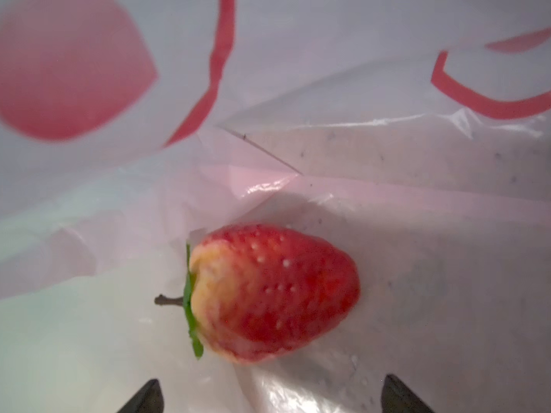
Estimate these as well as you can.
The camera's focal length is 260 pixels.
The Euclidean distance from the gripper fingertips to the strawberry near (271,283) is 4 centimetres.
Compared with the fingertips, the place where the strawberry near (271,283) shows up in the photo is higher.
